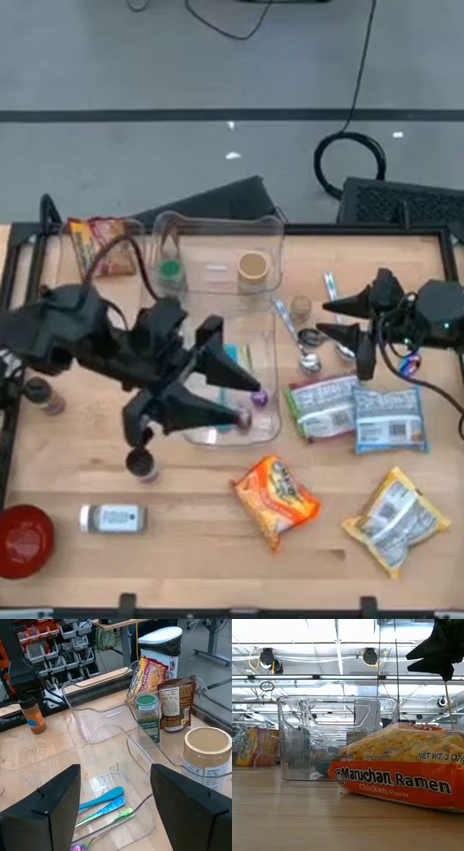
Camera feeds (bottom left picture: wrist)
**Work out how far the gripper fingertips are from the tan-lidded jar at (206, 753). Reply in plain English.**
The gap between the jaw tips and the tan-lidded jar at (206, 753) is about 0.202 m.

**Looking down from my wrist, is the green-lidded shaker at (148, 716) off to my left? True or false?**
False.

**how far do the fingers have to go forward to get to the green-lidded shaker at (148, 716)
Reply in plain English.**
The green-lidded shaker at (148, 716) lies ahead of the gripper tips, along the gripper axis, by 0.296 m.

